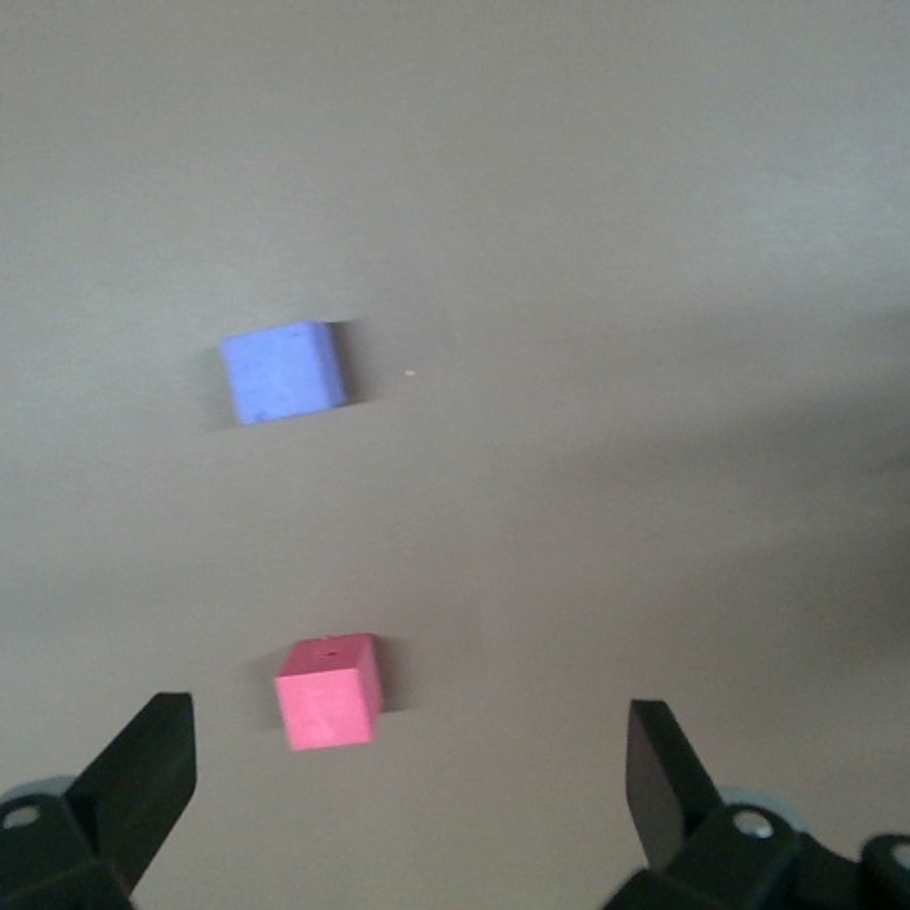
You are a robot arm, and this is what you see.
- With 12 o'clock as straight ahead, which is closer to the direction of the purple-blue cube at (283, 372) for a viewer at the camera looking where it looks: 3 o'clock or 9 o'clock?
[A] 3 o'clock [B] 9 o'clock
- [B]
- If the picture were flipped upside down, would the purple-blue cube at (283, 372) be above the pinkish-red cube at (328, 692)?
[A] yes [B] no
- [B]
